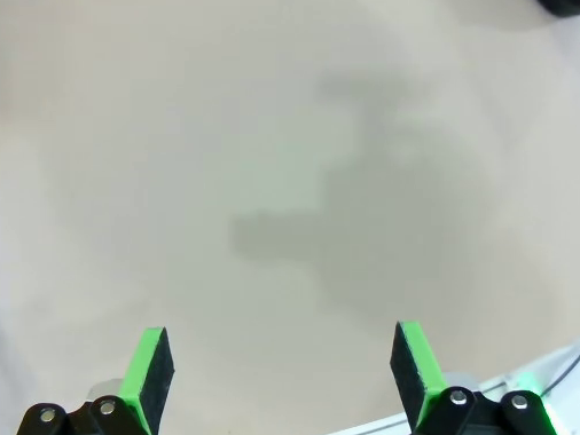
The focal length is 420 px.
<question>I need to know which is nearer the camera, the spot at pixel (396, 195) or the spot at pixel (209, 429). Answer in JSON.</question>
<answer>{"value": "spot at pixel (396, 195)"}</answer>
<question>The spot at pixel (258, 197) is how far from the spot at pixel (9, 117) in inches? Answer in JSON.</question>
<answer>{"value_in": 9.3}</answer>
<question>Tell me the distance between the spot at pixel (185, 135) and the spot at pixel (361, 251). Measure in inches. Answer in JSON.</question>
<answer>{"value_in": 6.2}</answer>
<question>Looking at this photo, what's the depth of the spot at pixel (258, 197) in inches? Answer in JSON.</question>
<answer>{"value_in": 12.1}</answer>
